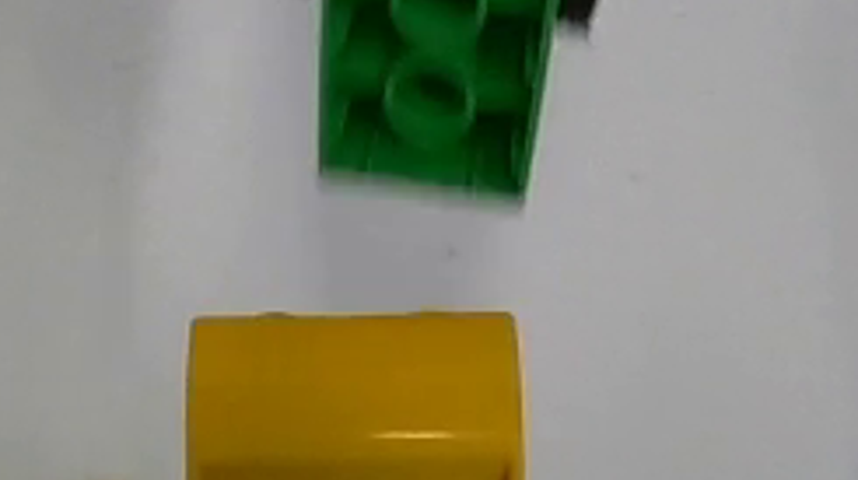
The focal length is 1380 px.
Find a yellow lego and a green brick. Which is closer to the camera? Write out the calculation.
Yellow lego: at (355, 439), depth ≈ 12.2 cm
Green brick: at (439, 1), depth ≈ 19.4 cm
Depths: 12.2 < 19.4
Answer: yellow lego
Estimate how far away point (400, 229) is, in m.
0.405
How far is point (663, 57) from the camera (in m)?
0.446
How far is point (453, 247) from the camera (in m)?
0.408
